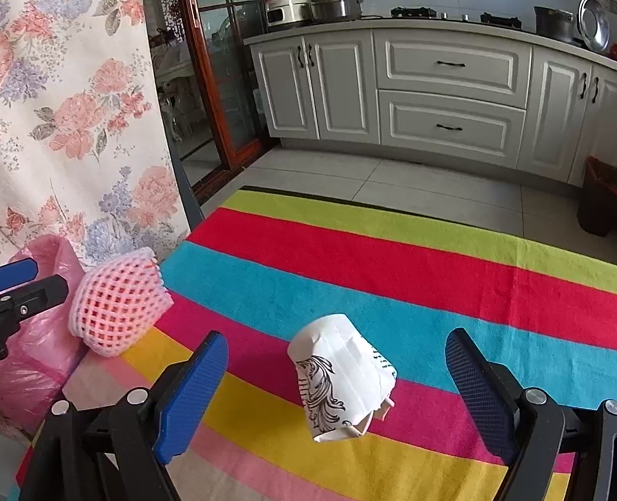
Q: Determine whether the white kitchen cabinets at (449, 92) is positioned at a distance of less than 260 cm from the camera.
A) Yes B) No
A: A
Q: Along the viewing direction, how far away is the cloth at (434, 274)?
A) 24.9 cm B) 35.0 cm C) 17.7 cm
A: A
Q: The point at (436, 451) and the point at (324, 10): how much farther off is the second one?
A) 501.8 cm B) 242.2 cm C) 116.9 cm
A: C
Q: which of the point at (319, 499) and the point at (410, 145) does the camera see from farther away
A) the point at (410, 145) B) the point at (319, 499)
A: A
